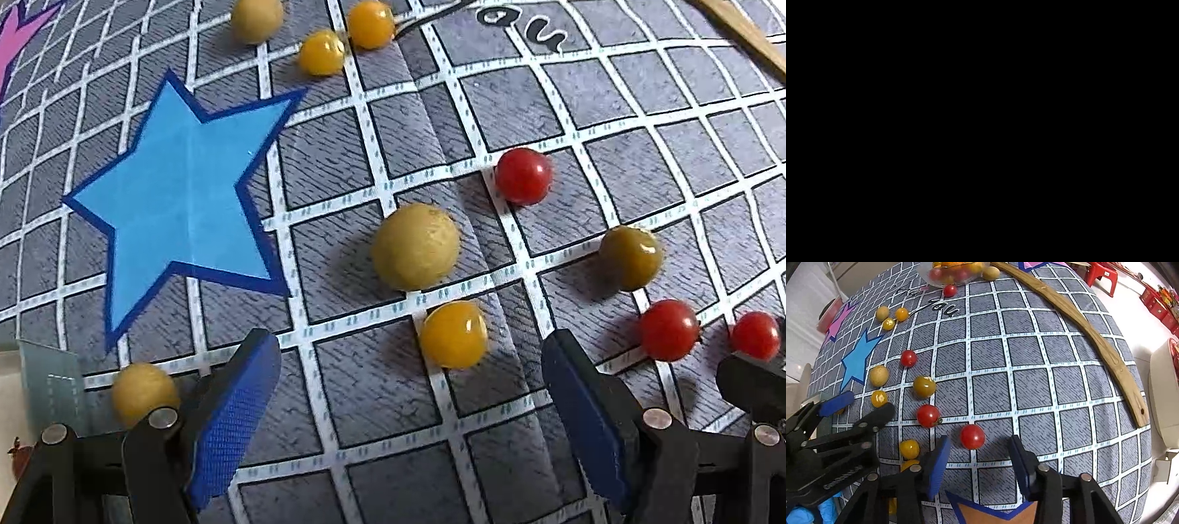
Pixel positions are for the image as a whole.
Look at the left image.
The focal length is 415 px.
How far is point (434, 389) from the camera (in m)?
0.123
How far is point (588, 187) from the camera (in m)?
0.146
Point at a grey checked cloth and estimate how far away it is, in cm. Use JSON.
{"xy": [473, 490], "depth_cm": 11.0}
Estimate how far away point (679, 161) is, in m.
0.149
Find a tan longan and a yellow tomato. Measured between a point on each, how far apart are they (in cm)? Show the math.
Tan longan: at (417, 246), depth: about 11.8 cm
Yellow tomato: at (455, 334), depth: about 11.3 cm
Offset in the image plane: about 2.7 cm
Depth offset = 11.8 - 11.3 = 0.5 cm
Straight-line distance = sqrt(offset in the image plane^2 + depth offset^2) = sqrt(2.7^2 + 0.5^2) = 2.7 cm
